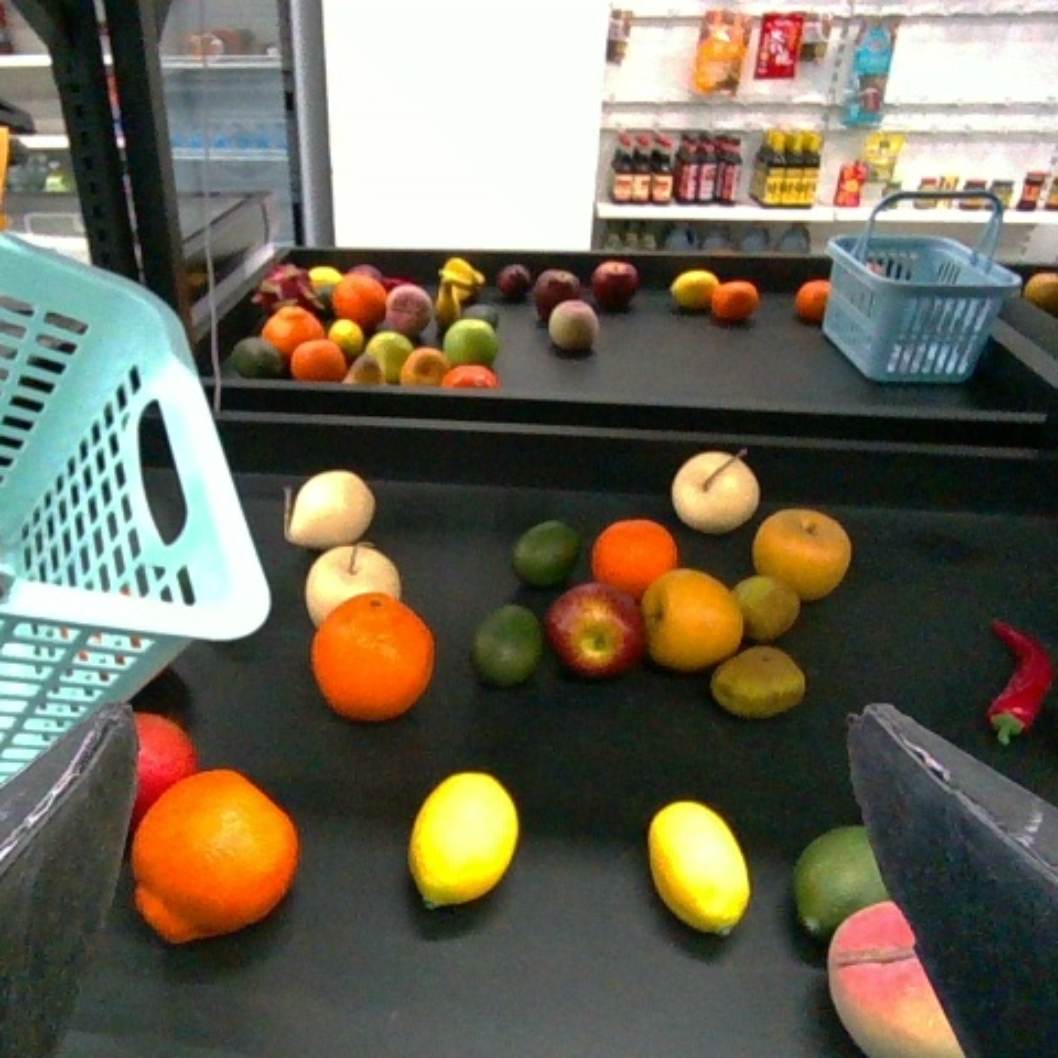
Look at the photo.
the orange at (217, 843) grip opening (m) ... 0.099
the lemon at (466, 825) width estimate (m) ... 0.067
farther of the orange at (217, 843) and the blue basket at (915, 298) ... blue basket
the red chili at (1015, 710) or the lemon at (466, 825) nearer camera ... lemon
